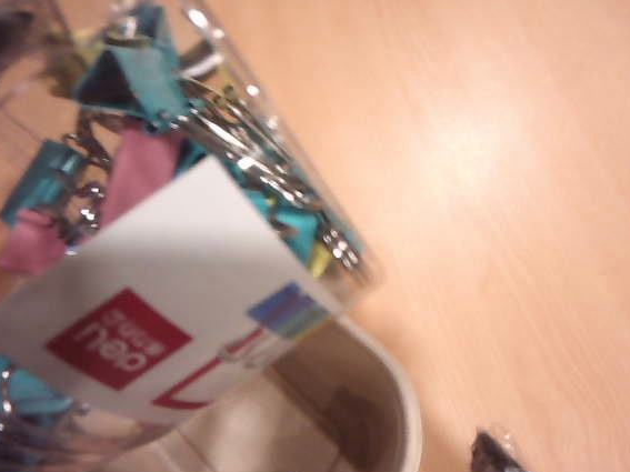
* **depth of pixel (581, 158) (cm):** 26.7
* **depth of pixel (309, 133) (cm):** 30.8
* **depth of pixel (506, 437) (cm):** 21.2
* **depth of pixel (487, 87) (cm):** 30.1
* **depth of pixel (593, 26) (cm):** 30.8
